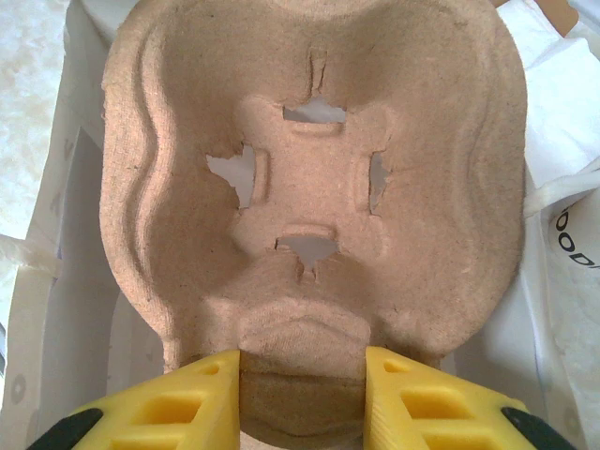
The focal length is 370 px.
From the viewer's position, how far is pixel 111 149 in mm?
88

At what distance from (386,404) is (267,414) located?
1.39 inches

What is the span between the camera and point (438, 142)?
0.10 m

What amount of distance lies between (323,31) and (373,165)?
4.9 centimetres

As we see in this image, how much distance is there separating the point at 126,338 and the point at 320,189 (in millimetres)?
280

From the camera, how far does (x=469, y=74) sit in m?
0.09

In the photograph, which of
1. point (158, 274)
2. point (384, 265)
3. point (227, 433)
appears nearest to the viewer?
point (227, 433)

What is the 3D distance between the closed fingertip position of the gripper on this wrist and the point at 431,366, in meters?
0.03

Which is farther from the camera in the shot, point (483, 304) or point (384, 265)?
point (384, 265)

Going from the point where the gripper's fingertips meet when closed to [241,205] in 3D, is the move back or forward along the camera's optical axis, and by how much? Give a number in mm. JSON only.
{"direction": "forward", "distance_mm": 39}

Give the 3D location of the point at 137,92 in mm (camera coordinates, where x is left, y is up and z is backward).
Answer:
(39, 33, -88)

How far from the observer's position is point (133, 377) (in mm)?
318

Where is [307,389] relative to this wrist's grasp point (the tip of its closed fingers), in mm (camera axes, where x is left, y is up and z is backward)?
(-1, -3, 6)

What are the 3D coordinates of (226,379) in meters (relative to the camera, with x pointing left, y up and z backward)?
(0.015, -0.031, -0.075)

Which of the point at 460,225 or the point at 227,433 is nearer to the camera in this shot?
the point at 227,433

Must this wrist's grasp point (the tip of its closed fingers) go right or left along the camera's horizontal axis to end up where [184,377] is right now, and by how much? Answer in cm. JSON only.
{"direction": "left", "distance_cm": 2.5}

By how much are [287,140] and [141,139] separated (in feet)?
0.18

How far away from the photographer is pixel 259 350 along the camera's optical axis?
88mm

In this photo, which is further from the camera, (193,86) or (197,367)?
(193,86)

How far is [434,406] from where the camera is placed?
0.07 metres

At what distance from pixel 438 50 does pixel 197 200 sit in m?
0.08

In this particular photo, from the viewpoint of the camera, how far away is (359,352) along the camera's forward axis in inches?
3.44

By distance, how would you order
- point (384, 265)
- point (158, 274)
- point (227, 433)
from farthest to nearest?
point (384, 265)
point (158, 274)
point (227, 433)

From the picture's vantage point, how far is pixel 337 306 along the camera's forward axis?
0.09 m

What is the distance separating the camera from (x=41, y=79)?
40.3cm

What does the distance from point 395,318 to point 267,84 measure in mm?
80

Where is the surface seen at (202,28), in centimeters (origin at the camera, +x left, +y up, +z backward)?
(2.6, 5.3, -9.6)
